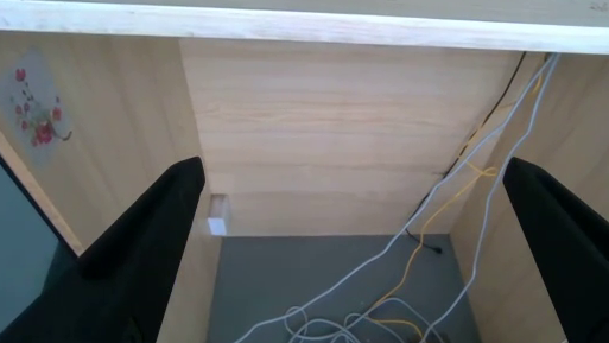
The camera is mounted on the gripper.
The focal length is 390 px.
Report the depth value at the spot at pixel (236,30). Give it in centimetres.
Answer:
24.8 centimetres
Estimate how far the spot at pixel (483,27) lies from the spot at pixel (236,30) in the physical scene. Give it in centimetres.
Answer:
15.1 centimetres
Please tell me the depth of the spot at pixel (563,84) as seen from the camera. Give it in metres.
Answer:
0.755 metres
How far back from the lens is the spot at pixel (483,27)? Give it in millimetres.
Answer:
245 millimetres
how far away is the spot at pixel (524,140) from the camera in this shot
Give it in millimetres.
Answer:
874 millimetres
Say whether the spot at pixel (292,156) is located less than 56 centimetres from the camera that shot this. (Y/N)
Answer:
N
